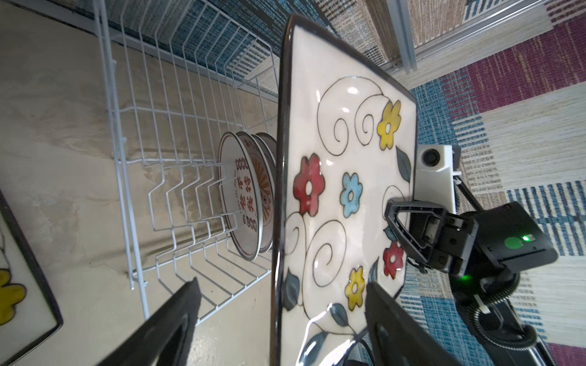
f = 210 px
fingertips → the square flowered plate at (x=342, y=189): 8.4 cm
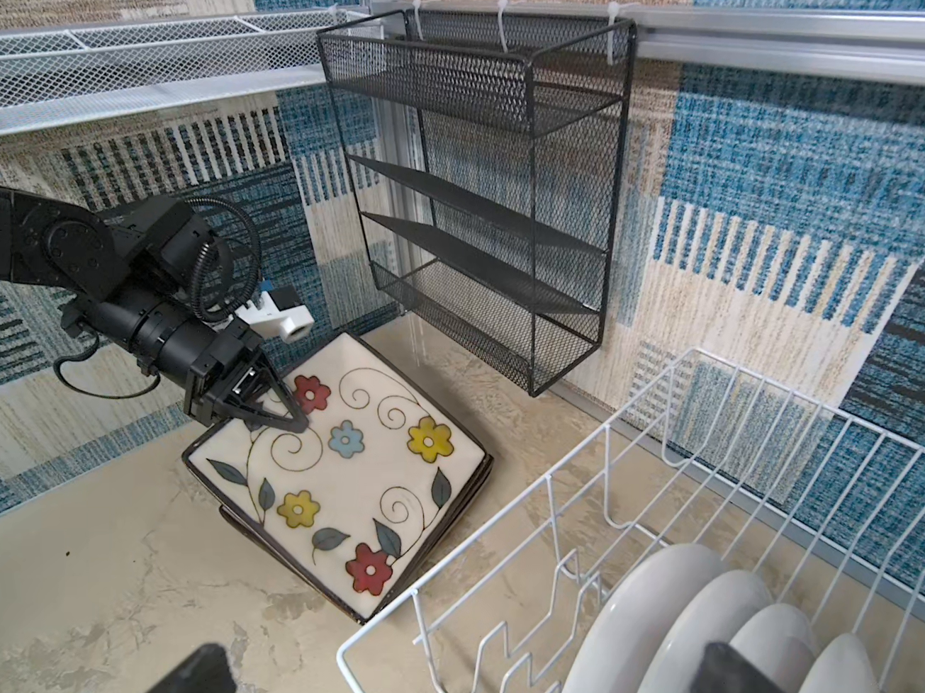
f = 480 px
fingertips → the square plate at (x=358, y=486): 39.8 cm
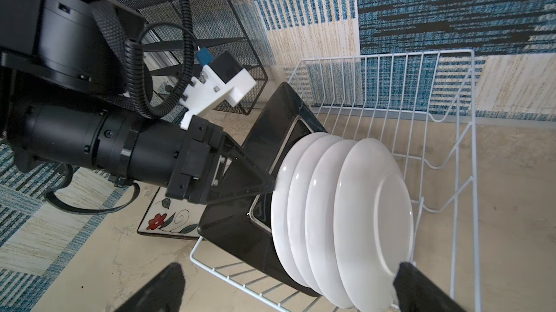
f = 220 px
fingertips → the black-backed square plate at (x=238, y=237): 15.3 cm
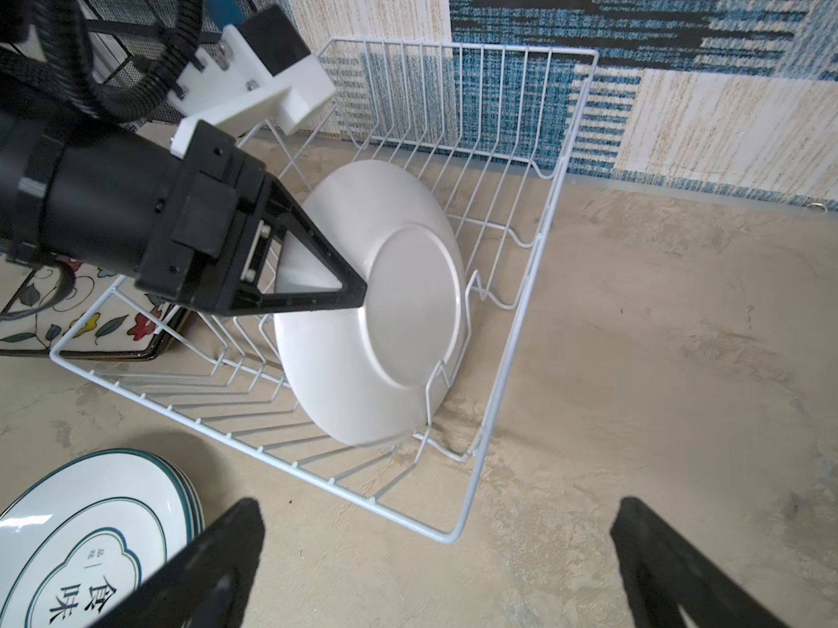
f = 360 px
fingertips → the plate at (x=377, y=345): 14.9 cm
